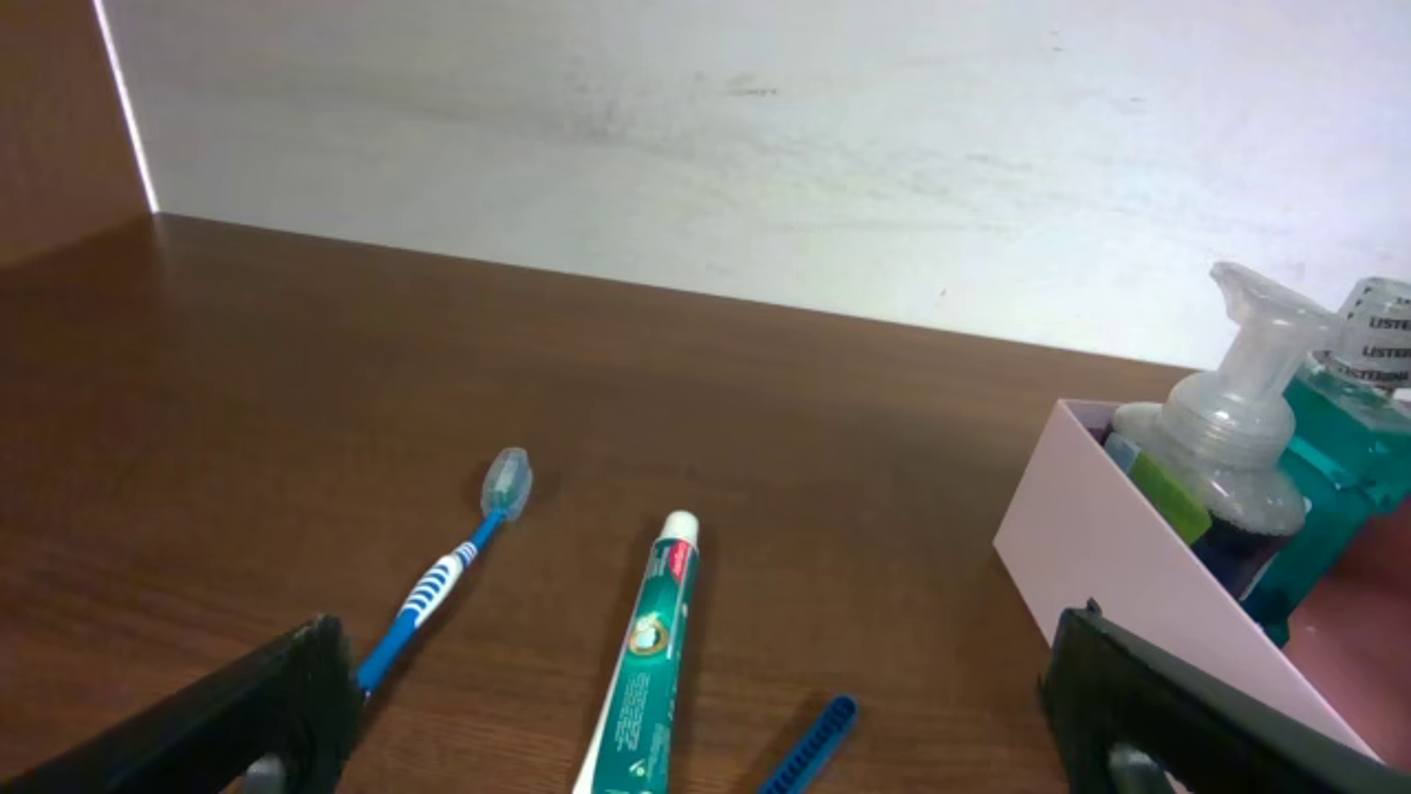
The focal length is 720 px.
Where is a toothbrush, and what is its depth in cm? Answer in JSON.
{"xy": [512, 475], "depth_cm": 35.3}
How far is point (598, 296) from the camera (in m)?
0.595
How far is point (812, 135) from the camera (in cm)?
55.2
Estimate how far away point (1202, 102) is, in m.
0.512
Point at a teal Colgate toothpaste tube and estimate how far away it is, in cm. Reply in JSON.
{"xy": [629, 750], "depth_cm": 24.5}
